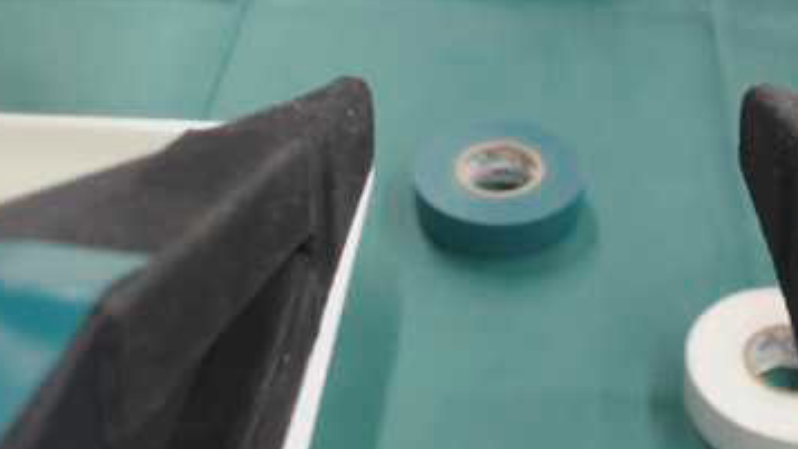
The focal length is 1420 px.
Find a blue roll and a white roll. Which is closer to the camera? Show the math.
Blue roll: pixel (499, 182), depth ~ 59.6 cm
White roll: pixel (756, 423), depth ~ 47.6 cm
Compare the depths: 47.6 < 59.6
Closer to the camera: white roll
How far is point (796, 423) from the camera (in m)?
0.476
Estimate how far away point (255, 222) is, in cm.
12.6
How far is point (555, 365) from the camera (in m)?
0.523
